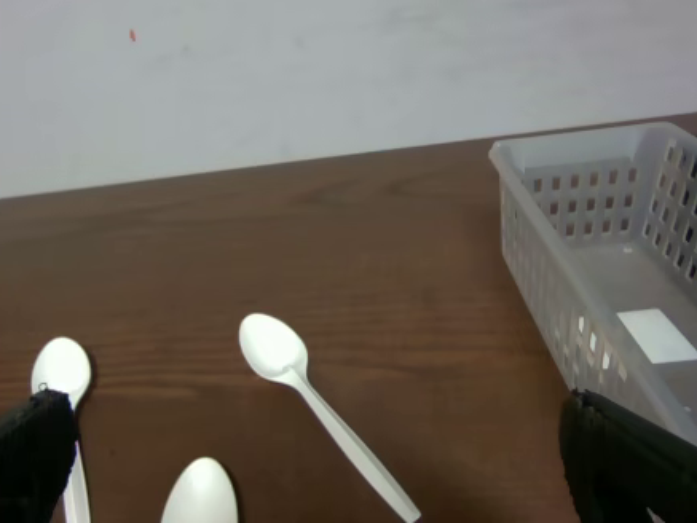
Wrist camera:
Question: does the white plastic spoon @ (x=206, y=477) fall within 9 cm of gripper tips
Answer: No

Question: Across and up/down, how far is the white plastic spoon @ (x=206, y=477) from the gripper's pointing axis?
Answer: Left by 5.3 cm; down by 15.5 cm

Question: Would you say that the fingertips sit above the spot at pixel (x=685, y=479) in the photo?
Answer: Yes

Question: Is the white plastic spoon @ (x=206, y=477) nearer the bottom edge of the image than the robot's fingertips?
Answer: Yes

